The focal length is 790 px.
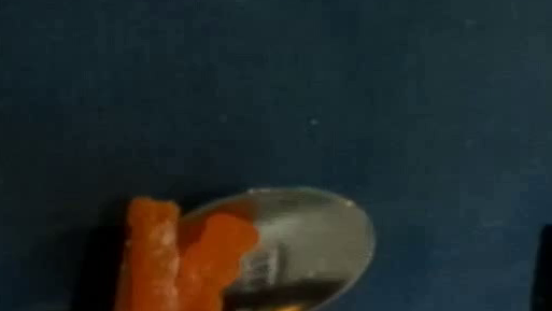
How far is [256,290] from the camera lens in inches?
6.78

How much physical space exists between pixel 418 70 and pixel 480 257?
0.053 m

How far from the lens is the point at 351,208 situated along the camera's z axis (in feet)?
0.574

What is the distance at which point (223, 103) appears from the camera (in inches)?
6.10

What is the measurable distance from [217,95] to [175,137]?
0.012 metres

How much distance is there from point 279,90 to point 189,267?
4.0 cm

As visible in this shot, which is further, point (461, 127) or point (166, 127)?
point (461, 127)

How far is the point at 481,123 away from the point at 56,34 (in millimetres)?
94

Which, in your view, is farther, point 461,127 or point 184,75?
point 461,127

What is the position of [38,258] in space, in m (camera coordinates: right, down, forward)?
(-0.048, 0.021, 0.154)

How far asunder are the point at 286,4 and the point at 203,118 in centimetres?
2.7

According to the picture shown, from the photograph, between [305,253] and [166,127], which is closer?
[166,127]

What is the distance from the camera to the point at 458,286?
19.6 centimetres

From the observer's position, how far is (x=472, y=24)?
0.168 m

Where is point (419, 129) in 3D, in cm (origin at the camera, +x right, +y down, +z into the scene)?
(3.0, -0.6, 17.4)

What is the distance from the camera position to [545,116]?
184 millimetres

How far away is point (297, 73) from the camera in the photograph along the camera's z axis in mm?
158

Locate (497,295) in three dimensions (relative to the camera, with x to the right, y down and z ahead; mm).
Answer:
(54, 34, 201)

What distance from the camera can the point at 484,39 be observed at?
17.1 centimetres

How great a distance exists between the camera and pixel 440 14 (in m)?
0.165

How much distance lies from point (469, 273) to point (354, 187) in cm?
4.2
